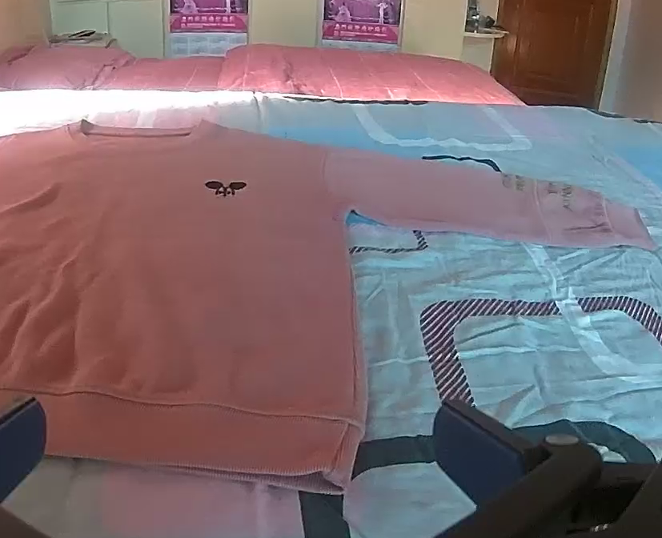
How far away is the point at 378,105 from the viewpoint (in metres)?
0.900

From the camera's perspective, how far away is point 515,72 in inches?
132.27

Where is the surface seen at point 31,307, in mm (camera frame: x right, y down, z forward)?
(-233, 31, 427)

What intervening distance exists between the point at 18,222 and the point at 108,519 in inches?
14.19

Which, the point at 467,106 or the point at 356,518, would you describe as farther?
the point at 467,106

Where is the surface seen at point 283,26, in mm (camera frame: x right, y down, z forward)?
(-205, -1170, 2720)

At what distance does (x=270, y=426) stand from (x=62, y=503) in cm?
13.3

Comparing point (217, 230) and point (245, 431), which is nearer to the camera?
point (245, 431)

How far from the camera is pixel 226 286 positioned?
0.480 m

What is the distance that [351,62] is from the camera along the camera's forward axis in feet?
6.900

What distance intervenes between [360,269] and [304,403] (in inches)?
6.69

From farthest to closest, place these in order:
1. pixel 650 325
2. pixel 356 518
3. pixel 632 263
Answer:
pixel 632 263 > pixel 650 325 > pixel 356 518

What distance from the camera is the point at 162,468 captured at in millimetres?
322

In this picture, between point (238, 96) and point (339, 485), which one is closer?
point (339, 485)

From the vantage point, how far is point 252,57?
207.2 centimetres

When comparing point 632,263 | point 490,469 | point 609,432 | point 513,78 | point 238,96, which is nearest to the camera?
point 490,469

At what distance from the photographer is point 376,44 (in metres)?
2.828

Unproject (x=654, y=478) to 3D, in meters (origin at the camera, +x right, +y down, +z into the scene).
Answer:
(0.049, 0.031, 0.076)

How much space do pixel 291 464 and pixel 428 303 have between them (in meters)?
0.199

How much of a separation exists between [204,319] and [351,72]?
5.464 ft

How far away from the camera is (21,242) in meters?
0.501

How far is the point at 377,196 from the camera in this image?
635 mm

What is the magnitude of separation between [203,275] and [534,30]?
132.22 inches
